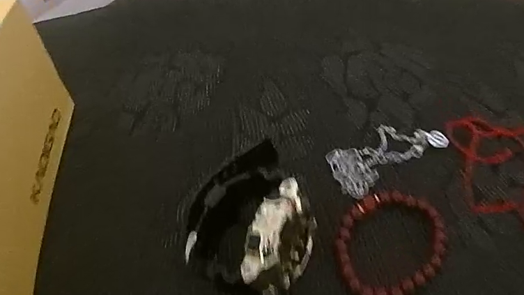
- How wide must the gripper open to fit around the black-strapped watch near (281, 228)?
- 6.6 cm.
